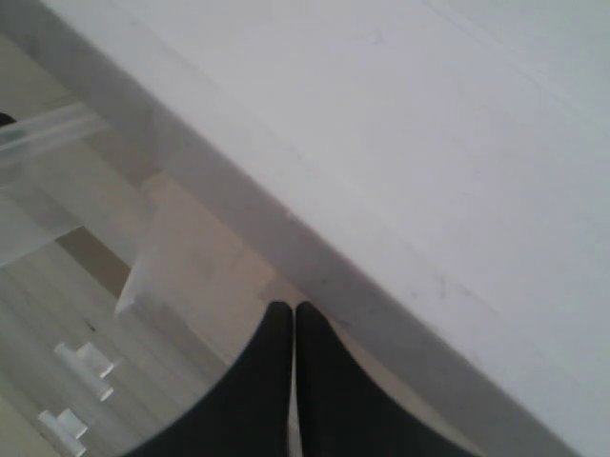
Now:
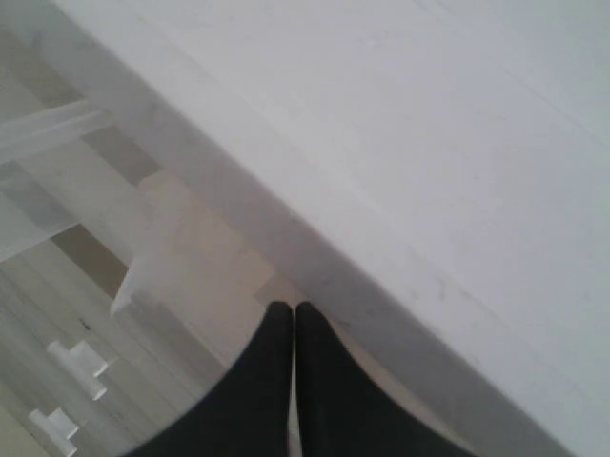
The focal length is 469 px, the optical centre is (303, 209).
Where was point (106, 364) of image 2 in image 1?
[112, 365]
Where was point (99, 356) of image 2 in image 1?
[105, 357]
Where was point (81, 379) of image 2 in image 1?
[88, 380]
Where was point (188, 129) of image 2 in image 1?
[185, 132]
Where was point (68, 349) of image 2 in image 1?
[74, 351]
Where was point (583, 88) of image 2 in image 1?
[586, 79]
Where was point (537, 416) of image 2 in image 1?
[538, 412]
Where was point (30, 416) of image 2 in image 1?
[40, 417]
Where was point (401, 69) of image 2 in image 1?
[400, 66]
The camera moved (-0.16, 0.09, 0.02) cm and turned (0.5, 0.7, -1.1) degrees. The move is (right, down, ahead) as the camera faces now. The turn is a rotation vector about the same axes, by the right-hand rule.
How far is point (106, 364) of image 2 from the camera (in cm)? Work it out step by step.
In image 1: (112, 365)
Lens distortion: small
With the camera's turn undone = (112, 365) rotated by (-0.5, -0.7, 1.1) degrees = (102, 367)
Shift in x = 102 - 106 = -4 px, too small to triangulate
Depth by eye ≈ 17.9 cm
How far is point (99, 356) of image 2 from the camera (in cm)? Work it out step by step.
In image 1: (105, 357)
Lens distortion: small
With the camera's turn undone = (105, 357) rotated by (-0.5, -0.7, 1.1) degrees = (95, 358)
Shift in x = 95 - 99 = -4 px, too small to triangulate
Depth by eye ≈ 17.9 cm
